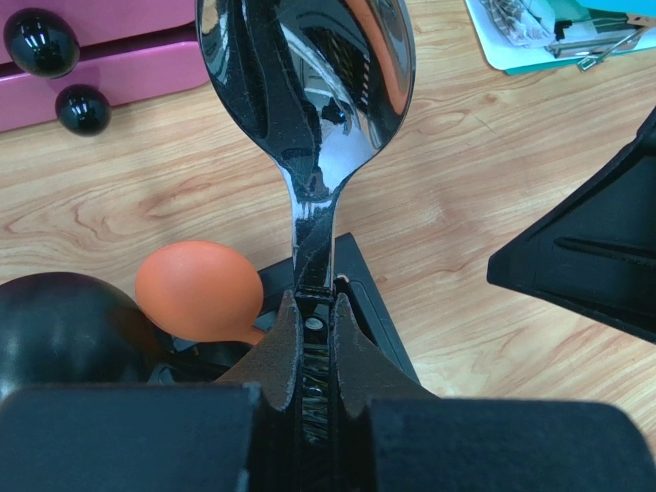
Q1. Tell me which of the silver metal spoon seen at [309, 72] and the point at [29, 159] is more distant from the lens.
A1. point at [29, 159]

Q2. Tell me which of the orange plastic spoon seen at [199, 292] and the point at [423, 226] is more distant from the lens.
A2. point at [423, 226]

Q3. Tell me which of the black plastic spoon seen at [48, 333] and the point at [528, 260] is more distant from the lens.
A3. point at [528, 260]

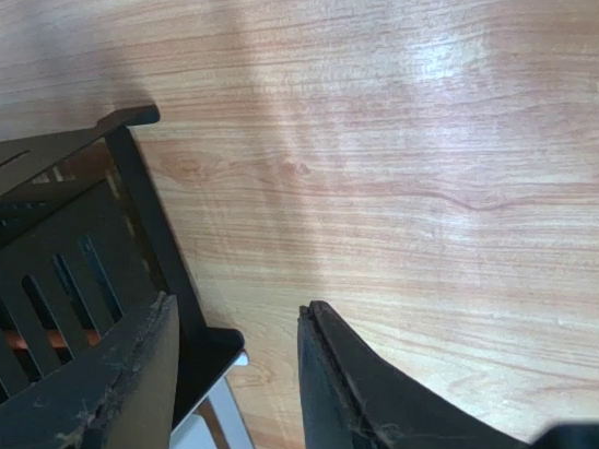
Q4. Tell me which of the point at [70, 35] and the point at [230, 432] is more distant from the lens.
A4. point at [230, 432]

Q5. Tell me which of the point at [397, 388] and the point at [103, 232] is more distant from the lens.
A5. point at [103, 232]

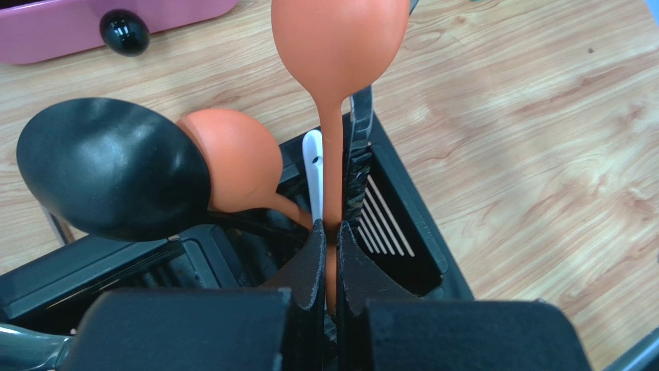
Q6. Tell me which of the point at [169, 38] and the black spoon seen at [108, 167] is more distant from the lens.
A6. point at [169, 38]

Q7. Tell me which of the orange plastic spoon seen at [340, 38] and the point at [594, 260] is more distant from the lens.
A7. point at [594, 260]

